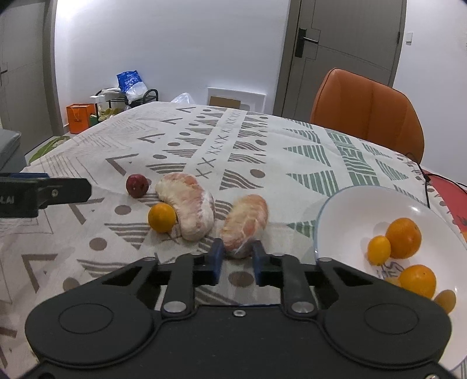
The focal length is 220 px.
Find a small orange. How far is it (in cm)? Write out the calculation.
Position in the image: (162, 216)
Endpoints: (154, 230), (170, 205)
Apparent size = √((170 − 154)² + (230 − 205)²) = 30 px
True size ≈ 2.5 cm
Depth = focal length × true size ÷ apparent size = 220 × 2.5 ÷ 30 = 18.3 cm
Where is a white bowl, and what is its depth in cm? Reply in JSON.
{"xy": [330, 213], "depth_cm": 16.9}
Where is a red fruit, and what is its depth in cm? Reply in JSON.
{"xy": [136, 185], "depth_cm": 20.4}
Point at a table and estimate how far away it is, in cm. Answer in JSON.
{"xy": [292, 163], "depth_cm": 29.7}
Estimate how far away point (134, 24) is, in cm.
130.7
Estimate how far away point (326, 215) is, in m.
0.17
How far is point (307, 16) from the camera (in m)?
1.11
